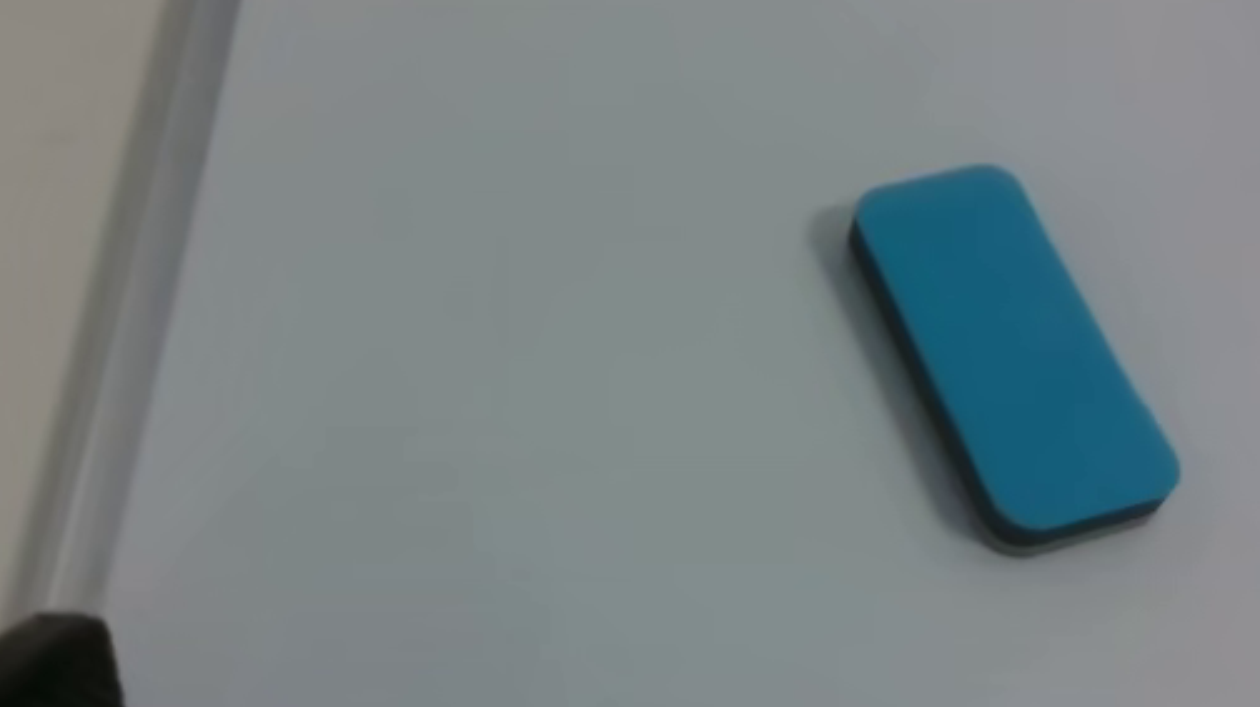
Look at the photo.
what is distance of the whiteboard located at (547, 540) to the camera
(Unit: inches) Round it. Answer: From where the picture was taken, the whiteboard located at (547, 540) is about 15 in away.
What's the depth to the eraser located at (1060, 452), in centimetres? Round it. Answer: The distance between the lens and the eraser located at (1060, 452) is 38 cm.
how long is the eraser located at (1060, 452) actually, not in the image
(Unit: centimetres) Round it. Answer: The estimate for the length of the eraser located at (1060, 452) is 11 cm.
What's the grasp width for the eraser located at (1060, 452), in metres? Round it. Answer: To grasp the eraser located at (1060, 452), the gripper must open about 0.05 m.
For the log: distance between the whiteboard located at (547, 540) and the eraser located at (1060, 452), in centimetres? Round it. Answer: In the real scene, the whiteboard located at (547, 540) and the eraser located at (1060, 452) are separated by 13 cm, point to point.
